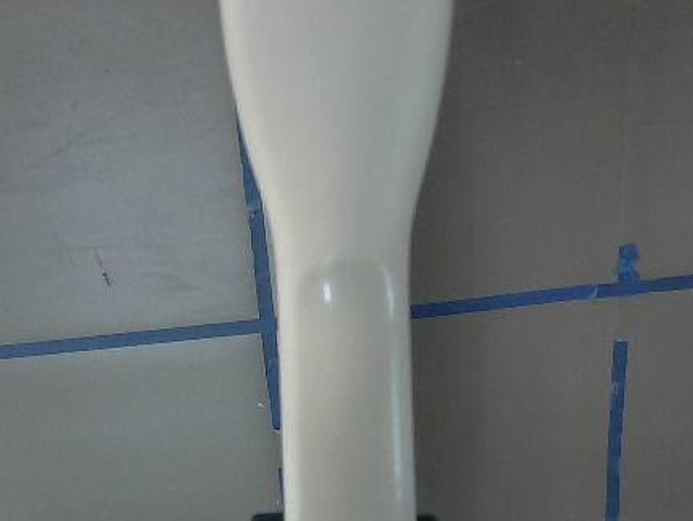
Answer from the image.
Operator: Give me the range from the camera to the spot at pixel (306, 318). Give it in centimetres. Leave out the unit.
Robot: 12.6
Operator: What's the length of the vector from the spot at pixel (29, 305) to the spot at pixel (170, 119) (centimetres)? Leave out the unit.
Robot: 15.7
Operator: What's the depth to the spot at pixel (271, 183) (centimetres)? Leave out the unit.
Robot: 13.0
Operator: Okay, the spot at pixel (306, 125) versus the spot at pixel (170, 119): which one's closer to the camera?
Robot: spot at pixel (306, 125)
